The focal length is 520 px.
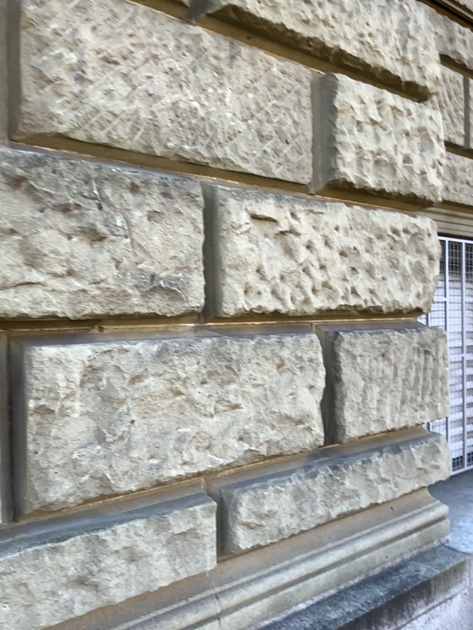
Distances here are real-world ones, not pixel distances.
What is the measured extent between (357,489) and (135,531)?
988 millimetres

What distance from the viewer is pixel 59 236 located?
1.36 metres

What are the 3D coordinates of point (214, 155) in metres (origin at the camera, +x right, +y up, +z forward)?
(-0.07, 0.52, 1.77)

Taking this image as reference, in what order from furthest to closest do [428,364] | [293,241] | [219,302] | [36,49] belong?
[428,364]
[293,241]
[219,302]
[36,49]

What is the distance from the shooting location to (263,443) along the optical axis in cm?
179

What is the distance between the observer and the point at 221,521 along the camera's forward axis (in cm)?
168

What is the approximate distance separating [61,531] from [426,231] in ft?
6.40

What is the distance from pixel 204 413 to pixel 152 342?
0.29m

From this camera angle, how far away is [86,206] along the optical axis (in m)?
1.41

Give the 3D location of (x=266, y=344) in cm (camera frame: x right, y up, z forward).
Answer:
(10, -13, 179)

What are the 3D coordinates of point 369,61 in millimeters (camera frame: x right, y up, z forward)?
(568, 1047, 2209)

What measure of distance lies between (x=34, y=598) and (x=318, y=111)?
74.2 inches

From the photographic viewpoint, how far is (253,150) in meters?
1.88

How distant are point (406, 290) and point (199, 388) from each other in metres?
1.17

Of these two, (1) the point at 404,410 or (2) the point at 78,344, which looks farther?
(1) the point at 404,410

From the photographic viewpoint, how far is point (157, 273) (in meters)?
1.56

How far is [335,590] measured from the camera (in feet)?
6.39

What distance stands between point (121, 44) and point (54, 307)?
820 millimetres

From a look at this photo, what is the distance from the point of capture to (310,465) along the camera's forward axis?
1.93m

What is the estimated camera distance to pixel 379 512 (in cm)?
222

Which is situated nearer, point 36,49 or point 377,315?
point 36,49

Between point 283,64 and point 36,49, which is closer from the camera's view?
point 36,49

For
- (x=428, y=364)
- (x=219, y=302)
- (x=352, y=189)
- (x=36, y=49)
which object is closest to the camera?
(x=36, y=49)
